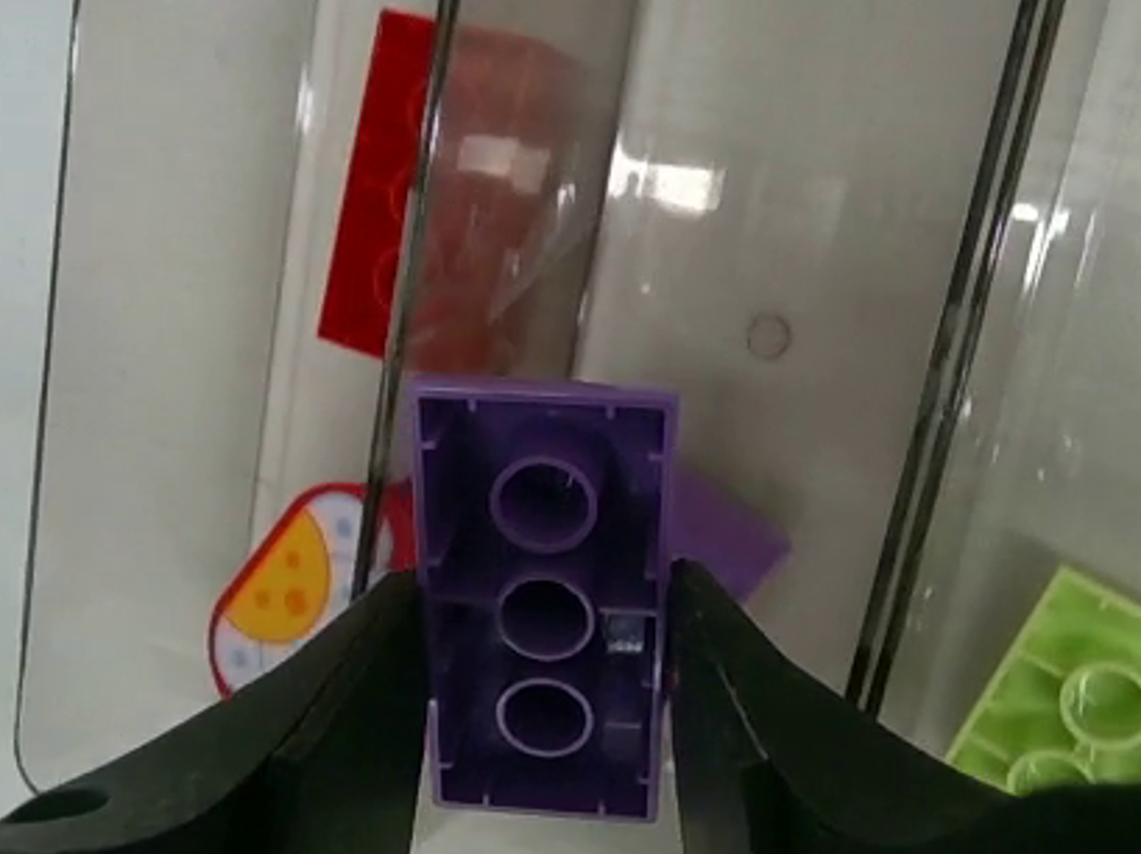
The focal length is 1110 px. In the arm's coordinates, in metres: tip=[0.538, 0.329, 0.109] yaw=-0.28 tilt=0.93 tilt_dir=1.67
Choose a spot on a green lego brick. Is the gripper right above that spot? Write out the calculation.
Green lego brick: pixel (1106, 690)
Spot straight below the gripper: (550, 588)
Gap right in the image ≈ 0.067 m
Gap up in the image ≈ -0.018 m
Image right, in the arm's axes = (cos(yaw), sin(yaw)) = (cos(-0.28), sin(-0.28)) = (0.961, -0.276)
Image up, in the arm's axes = (-sin(yaw), cos(yaw)) = (0.276, 0.961)
Move = gap right × image right + gap up × image up = 0.067 × (0.961, -0.276) + (-0.018) × (0.276, 0.961) = (0.059, -0.036) m
New position = tip + move = (0.538, 0.329) + (0.059, -0.036) = (0.597, 0.293) m
Length of the move = √(0.059² + (-0.036)²) = 0.069 m
Lined up (within 0.02 m)? 0.069 ≥ 0.02, so no
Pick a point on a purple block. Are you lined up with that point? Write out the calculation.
Purple block: pixel (542, 478)
Spot straight below the gripper: (550, 588)
Gap right in the image ≈ 0.005 m
Gap up in the image ≈ 0.016 m
Image right, in the arm's axes = (cos(yaw), sin(yaw)) = (cos(-0.28), sin(-0.28)) = (0.961, -0.276)
Image up, in the arm's axes = (-sin(yaw), cos(yaw)) = (0.276, 0.961)
Move = gap right × image right + gap up × image up = 0.005 × (0.961, -0.276) + 0.016 × (0.276, 0.961) = (0.009, 0.014) m
New position = tip + move = (0.538, 0.329) + (0.009, 0.014) = (0.547, 0.343) m
Length of the move = √(0.009² + 0.014²) = 0.017 m
Lined up (within 0.02 m)? 0.017 < 0.02, so yes
